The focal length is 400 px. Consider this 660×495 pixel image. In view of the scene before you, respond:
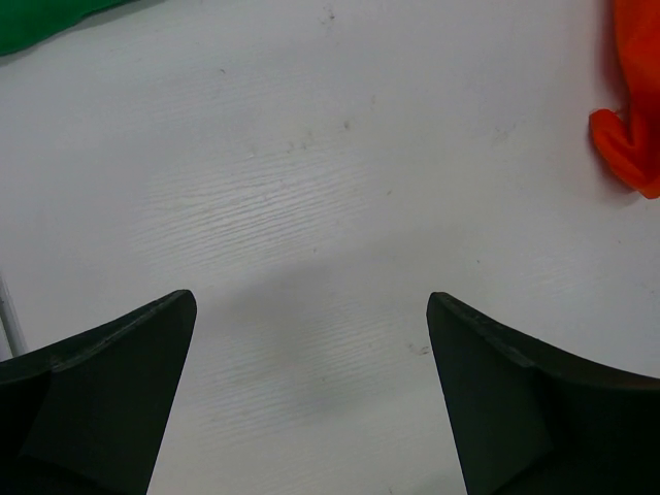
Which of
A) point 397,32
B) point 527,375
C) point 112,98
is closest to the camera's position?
point 527,375

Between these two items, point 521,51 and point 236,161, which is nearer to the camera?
point 236,161

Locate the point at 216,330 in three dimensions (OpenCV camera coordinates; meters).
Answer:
(-0.083, 0.058, 0.306)

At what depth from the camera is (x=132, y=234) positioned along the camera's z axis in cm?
29.8

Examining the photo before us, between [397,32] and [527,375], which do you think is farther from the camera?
[397,32]

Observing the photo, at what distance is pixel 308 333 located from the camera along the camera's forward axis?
31.4 centimetres

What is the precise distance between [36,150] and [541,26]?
40.9 centimetres

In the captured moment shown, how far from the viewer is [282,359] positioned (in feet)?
1.023

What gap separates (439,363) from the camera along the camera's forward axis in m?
0.136

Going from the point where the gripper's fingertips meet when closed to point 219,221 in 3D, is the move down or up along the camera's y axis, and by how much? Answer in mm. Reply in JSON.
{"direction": "up", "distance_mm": 42}

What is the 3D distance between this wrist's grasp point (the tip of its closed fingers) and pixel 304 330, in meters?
0.170

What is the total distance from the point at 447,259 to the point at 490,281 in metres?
0.042

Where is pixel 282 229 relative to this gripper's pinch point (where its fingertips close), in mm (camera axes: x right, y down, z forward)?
(-28, -36, 161)

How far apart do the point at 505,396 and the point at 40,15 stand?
35.7 centimetres

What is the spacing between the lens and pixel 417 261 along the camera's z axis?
323mm

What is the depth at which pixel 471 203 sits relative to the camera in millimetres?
327

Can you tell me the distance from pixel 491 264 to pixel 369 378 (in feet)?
0.447

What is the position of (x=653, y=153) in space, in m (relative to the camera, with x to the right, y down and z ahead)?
(0.260, -0.080, 0.316)

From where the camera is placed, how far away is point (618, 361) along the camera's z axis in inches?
13.57

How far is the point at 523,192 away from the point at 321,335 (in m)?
0.204

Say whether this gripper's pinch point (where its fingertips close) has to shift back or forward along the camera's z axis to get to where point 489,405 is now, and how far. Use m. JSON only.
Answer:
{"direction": "back", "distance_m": 0.054}

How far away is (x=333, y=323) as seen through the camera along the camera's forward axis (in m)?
0.316

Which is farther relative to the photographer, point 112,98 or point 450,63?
point 450,63

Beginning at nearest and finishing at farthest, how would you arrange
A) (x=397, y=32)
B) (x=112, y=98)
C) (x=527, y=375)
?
(x=527, y=375) < (x=112, y=98) < (x=397, y=32)

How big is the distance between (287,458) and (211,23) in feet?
1.114

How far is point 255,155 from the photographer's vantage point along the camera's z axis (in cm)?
30.7

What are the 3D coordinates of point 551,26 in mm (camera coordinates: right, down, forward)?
(189, -190, 333)
